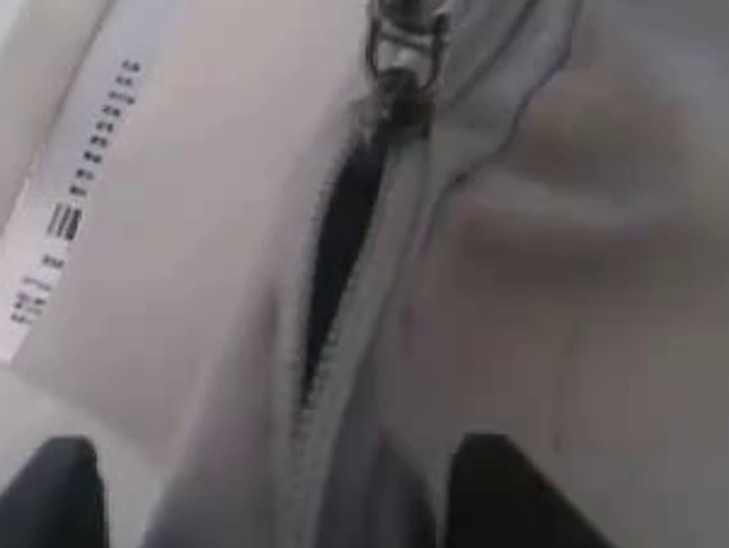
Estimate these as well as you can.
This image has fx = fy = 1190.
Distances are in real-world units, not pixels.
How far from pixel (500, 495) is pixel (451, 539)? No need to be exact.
It comes to 1 cm.
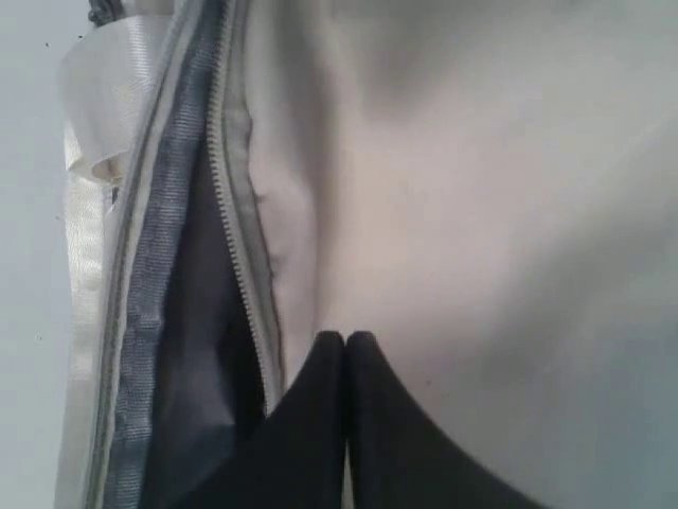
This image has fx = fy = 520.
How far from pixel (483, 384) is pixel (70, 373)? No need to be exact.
It comes to 24 cm.
